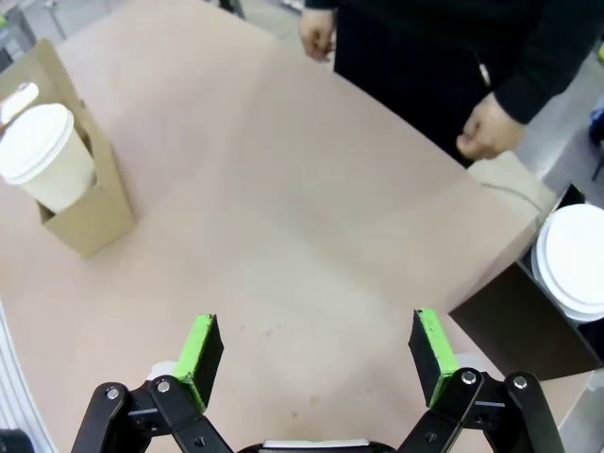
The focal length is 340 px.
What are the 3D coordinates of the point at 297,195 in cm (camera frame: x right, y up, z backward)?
(-0.5, 4.4, -38.9)

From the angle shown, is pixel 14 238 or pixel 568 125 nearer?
pixel 14 238

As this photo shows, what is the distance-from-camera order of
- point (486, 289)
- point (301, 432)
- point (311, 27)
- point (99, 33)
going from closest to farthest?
1. point (486, 289)
2. point (301, 432)
3. point (311, 27)
4. point (99, 33)

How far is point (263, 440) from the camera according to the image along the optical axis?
0.276m

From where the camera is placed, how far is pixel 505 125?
0.348 meters

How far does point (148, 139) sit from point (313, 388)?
1.287 ft

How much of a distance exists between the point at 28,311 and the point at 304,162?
41.2 cm

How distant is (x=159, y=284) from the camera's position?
0.349 meters

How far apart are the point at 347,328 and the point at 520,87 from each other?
340 millimetres

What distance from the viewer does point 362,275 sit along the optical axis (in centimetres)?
34.3

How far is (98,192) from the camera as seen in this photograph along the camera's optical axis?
313mm

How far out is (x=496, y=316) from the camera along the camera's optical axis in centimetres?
24.5

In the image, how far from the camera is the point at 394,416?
0.916 feet

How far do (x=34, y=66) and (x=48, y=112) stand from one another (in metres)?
0.058

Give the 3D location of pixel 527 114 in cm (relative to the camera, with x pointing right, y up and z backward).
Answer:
(27.1, 14.5, -33.3)

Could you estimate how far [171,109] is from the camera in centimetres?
47.2

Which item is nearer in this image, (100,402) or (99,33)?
(100,402)

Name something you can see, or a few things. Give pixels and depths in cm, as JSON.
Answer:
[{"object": "carrier", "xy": [91, 212], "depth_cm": 32.3}, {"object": "black box", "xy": [520, 326], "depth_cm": 22.3}, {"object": "white lid", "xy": [576, 260], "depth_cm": 18.1}, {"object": "cup", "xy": [41, 157], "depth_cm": 24.0}]
